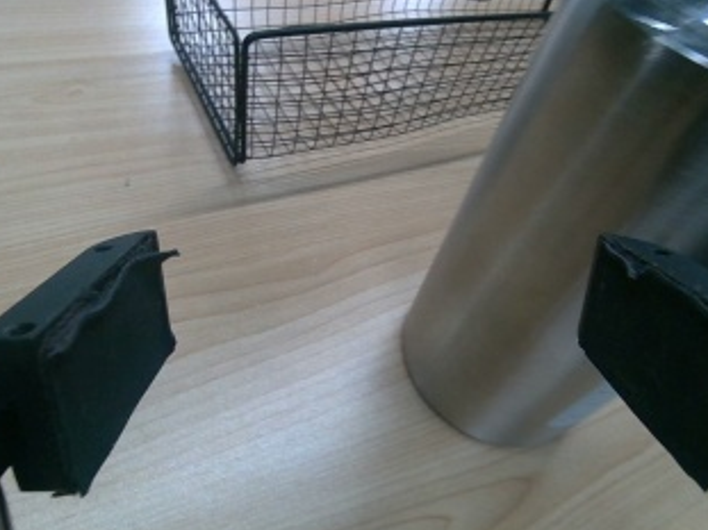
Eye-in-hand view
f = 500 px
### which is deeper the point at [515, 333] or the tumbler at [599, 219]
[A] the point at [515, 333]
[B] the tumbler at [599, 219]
A

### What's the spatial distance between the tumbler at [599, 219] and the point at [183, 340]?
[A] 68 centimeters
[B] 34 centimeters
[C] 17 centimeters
C

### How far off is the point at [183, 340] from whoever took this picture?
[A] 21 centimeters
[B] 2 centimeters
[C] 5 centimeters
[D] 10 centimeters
A

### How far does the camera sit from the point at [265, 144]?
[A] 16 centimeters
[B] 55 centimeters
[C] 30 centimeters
C

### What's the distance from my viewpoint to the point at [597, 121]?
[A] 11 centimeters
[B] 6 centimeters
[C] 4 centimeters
A

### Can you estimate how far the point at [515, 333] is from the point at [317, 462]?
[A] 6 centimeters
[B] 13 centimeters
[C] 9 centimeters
C

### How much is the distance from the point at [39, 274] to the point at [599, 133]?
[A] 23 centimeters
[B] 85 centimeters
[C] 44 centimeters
A

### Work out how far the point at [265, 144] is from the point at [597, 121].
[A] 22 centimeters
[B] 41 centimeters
A

